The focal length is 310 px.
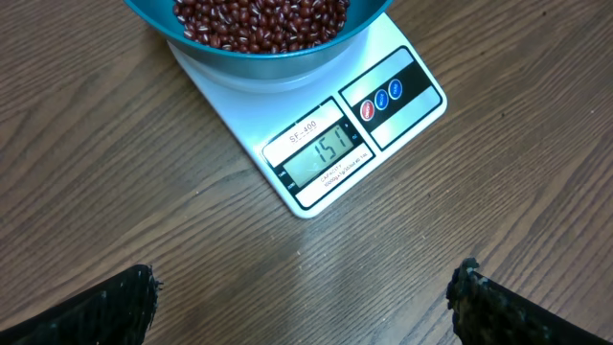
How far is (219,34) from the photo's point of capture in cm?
19.8

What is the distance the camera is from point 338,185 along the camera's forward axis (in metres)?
0.226

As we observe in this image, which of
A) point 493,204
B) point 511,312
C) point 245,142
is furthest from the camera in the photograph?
point 493,204

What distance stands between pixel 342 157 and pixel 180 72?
0.471 feet

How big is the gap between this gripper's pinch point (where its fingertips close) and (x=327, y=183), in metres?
0.133

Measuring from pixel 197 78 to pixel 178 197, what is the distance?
0.088 metres

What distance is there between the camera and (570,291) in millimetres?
247

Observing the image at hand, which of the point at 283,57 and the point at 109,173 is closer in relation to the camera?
the point at 283,57

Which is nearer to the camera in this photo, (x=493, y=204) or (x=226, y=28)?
(x=226, y=28)

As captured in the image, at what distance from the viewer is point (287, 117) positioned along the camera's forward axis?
0.224 meters

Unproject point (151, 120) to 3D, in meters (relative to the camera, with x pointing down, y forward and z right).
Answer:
(-0.041, 0.235, -0.119)

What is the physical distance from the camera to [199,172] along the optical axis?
0.764 feet

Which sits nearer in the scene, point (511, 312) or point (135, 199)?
point (511, 312)

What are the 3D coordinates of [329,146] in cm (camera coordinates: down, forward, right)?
(-2.0, 22.7, 1.6)

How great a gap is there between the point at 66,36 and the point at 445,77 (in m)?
0.308

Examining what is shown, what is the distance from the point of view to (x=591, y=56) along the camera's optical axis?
11.14 inches

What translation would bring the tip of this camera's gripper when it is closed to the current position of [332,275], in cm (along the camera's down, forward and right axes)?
(4.2, 13.6, 1.9)

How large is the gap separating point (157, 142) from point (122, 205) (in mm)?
52

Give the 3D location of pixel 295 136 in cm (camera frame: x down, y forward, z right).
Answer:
(-2.7, 22.4, -0.9)

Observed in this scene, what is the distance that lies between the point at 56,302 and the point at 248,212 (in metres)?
0.142

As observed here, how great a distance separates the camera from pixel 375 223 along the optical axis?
24.0 cm

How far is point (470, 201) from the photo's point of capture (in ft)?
0.822

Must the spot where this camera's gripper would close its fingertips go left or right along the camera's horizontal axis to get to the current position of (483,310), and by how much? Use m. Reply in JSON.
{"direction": "right", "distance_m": 0.047}

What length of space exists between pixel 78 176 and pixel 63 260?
0.059 metres

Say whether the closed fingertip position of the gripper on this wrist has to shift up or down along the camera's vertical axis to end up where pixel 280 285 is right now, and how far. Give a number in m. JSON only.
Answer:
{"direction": "down", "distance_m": 0.047}

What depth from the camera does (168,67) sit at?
0.798 ft

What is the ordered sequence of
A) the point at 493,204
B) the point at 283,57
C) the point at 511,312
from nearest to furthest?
the point at 511,312
the point at 283,57
the point at 493,204
